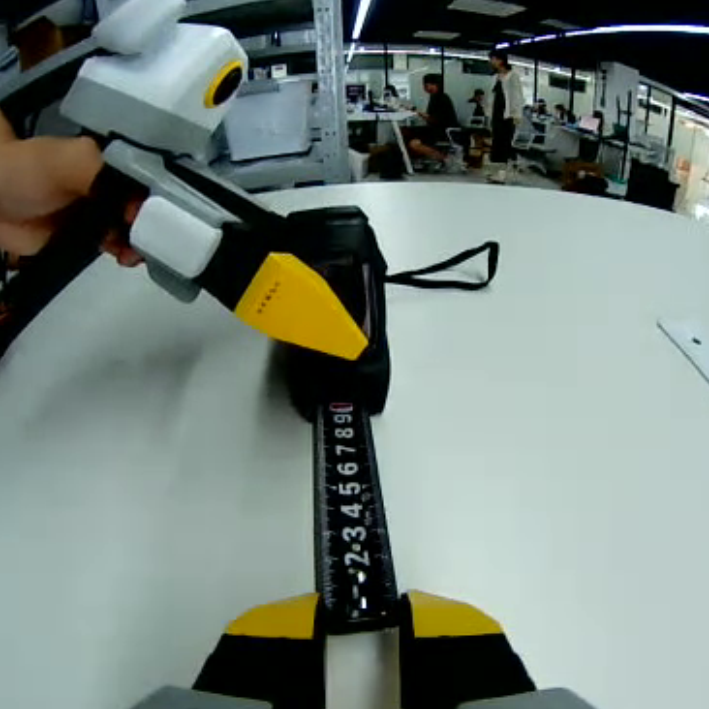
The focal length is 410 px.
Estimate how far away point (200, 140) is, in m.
0.168
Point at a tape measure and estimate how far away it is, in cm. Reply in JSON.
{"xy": [353, 560], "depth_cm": 12.3}
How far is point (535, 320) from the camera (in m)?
0.256
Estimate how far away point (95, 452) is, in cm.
17.8
